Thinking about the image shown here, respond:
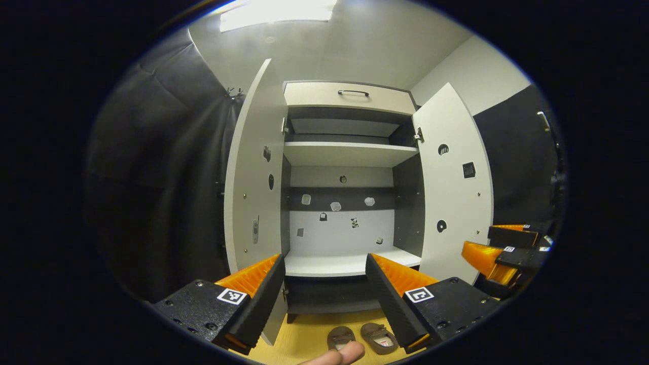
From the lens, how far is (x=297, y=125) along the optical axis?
2.150 feet

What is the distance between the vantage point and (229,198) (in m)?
0.188

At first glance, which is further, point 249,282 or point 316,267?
point 316,267

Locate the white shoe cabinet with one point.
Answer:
[350,152]

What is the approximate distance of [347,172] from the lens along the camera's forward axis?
723 mm

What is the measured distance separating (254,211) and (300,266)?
0.329 m

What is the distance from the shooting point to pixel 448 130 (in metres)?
0.320

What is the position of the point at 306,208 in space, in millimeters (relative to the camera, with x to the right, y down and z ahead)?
(-76, 115, 695)

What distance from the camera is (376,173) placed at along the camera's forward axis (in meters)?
0.726

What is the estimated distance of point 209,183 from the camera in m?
0.641

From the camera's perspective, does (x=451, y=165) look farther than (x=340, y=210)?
No

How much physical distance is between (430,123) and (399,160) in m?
0.243

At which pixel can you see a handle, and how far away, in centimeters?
[353,93], 51.3 centimeters

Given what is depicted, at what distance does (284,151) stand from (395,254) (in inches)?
24.29

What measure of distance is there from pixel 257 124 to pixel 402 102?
0.554m

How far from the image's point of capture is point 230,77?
102.1 centimetres

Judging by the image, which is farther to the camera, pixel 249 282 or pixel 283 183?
pixel 283 183

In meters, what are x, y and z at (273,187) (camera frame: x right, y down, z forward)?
(-0.122, 0.008, 0.378)

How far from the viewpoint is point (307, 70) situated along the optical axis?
140.2 centimetres
